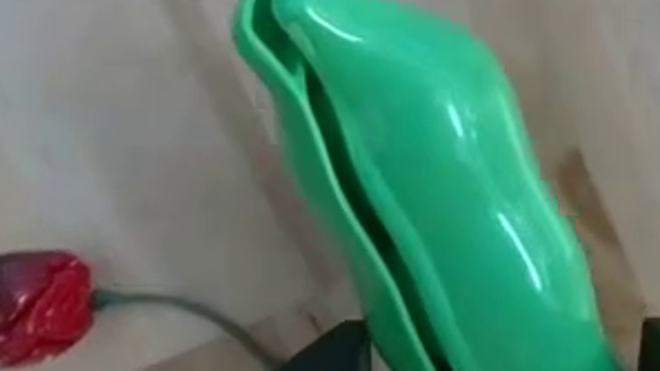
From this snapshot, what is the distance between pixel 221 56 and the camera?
0.412ft

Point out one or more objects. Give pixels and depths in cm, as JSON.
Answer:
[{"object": "pea pod", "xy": [456, 272], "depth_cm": 8.8}]

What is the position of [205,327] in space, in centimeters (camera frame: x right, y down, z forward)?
(-2.2, 2.6, 13.3)

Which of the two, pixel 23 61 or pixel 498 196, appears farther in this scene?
pixel 23 61

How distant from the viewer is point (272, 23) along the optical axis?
0.091 metres

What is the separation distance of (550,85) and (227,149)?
0.055 meters

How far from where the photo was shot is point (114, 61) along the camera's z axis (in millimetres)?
131

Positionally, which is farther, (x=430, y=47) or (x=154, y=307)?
(x=154, y=307)

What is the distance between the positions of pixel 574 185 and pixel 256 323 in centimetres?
6.0

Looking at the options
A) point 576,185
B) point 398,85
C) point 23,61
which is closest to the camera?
point 398,85

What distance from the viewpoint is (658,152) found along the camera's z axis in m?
0.106

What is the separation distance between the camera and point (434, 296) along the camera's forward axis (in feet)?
0.292

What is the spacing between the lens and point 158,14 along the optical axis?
12.7 centimetres

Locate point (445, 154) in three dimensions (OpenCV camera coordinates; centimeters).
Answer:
(1.4, -0.4, 8.6)

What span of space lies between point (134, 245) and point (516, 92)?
2.87 inches

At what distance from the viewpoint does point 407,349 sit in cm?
9.3

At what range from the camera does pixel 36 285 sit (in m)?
0.120
